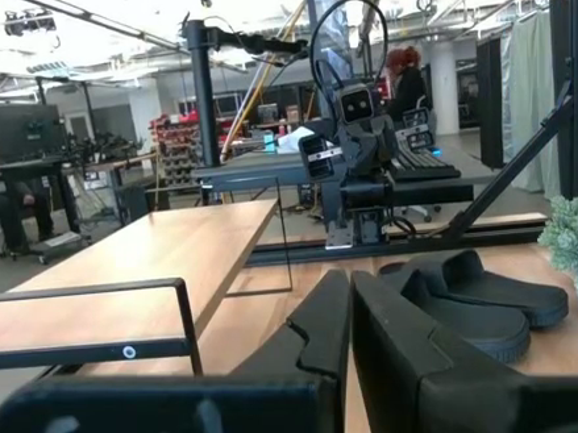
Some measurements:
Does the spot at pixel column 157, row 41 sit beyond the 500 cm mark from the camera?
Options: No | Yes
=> No
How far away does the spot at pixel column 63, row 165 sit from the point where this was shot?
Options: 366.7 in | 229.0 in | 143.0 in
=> 143.0 in
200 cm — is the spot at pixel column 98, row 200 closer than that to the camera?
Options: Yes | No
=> No
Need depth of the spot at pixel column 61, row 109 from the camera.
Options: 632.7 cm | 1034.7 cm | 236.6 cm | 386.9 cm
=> 386.9 cm
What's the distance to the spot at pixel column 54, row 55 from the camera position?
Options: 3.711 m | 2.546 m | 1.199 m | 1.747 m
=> 3.711 m
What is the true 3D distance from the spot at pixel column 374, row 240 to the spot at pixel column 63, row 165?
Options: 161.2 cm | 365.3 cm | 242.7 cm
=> 365.3 cm
